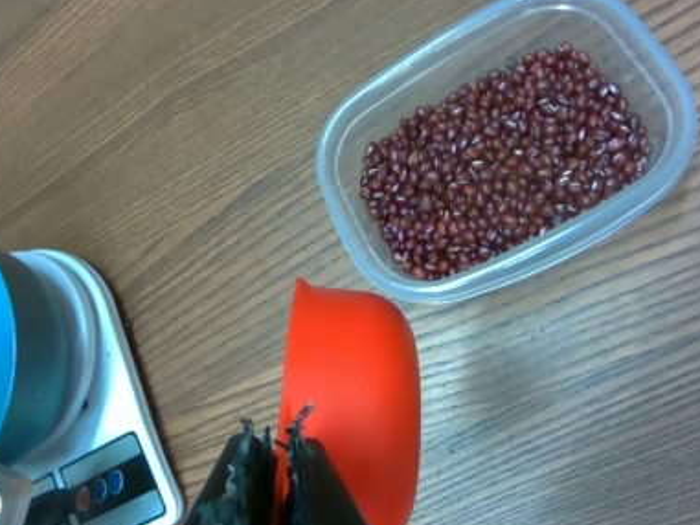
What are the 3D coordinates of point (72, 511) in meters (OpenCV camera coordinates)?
(-0.181, 0.163, 0.375)

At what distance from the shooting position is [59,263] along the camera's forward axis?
0.400 metres

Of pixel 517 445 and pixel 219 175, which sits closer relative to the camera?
pixel 517 445

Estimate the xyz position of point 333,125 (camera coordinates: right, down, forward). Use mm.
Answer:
(-9, -69, 299)

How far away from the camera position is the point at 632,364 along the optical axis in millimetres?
309

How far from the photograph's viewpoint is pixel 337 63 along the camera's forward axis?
39.1 cm

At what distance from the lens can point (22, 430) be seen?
1.058ft

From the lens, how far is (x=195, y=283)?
39.8 cm

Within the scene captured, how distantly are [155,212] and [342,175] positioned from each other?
0.176 m

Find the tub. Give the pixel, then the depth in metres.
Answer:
[667, 72], 0.256 metres

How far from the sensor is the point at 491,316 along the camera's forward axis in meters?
0.334

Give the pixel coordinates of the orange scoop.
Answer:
[355,402]

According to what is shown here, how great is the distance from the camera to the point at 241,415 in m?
0.371

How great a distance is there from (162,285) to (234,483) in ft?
1.153

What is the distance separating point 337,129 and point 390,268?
0.075 m

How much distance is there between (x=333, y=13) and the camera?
15.65 inches

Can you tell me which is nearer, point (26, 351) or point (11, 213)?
point (26, 351)

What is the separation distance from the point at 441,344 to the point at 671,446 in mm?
117

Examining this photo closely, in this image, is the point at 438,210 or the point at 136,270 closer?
the point at 438,210
